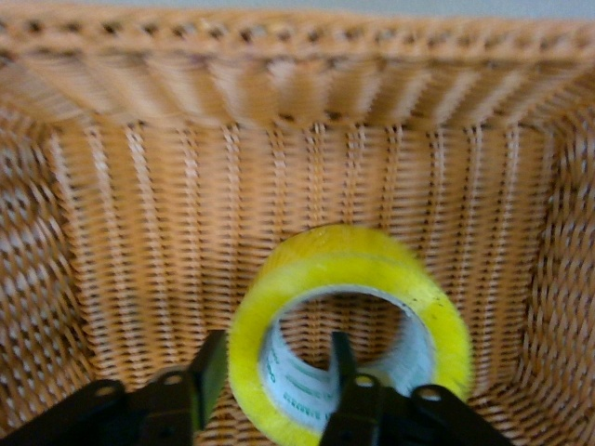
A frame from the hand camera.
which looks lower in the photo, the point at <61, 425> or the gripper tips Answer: the point at <61, 425>
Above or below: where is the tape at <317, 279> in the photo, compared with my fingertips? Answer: above
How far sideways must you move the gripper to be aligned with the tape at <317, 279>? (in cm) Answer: 1.8 centimetres right
